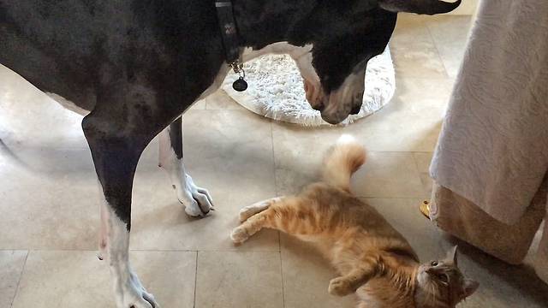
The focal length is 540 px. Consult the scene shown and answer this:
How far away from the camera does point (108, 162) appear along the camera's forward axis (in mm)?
1100

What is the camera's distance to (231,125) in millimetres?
1957

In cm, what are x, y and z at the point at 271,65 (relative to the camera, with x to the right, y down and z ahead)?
(-1, -37, 223)

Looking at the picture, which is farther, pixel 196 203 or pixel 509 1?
pixel 196 203

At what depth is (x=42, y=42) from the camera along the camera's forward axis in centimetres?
103

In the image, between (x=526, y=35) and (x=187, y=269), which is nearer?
(x=526, y=35)

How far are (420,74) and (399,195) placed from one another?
2.55 ft

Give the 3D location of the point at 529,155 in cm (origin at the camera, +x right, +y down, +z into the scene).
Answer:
(60, 0, 127)

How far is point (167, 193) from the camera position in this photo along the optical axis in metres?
1.66

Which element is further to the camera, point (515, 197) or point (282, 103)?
point (282, 103)

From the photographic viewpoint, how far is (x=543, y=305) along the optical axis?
1.46 m

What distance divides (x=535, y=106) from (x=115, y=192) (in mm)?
939

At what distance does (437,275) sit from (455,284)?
0.15ft

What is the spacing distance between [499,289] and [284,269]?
1.94 ft

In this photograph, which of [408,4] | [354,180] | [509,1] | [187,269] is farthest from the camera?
[354,180]

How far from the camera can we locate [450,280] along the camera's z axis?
1.24 meters

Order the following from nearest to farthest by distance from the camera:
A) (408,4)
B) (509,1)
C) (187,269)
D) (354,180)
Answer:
(408,4) → (509,1) → (187,269) → (354,180)

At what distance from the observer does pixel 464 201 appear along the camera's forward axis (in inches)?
58.2

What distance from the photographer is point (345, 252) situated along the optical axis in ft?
4.76

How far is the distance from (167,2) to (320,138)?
1040 millimetres

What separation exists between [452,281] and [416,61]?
136 centimetres

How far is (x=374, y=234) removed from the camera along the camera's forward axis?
1436mm

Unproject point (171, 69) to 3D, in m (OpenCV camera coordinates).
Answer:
(-0.19, -0.16, 1.02)
